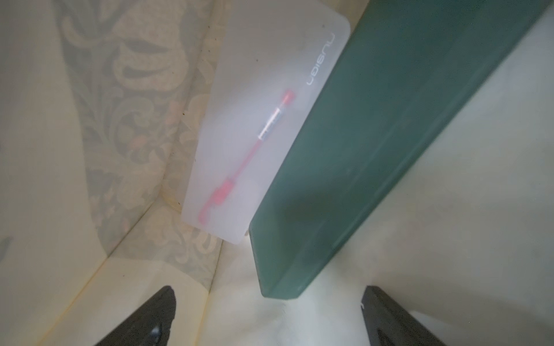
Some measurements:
Query: How far does the camera sit from the translucent white case at (254, 120)?
Result: About 14.0 cm
Query: Can you tell how far the spot at pixel (384, 320) is from the camera?
Result: About 7.7 cm
Query: Distance, the spot at pixel (366, 292) to the translucent white case at (254, 120)?
Result: About 11.6 cm
Query: Where along the depth axis is the spot at pixel (180, 319), counting from the camera?
Result: About 15.1 cm
Query: Checking: how far is the spot at pixel (304, 106) from my camera right now?
Result: About 12.9 cm
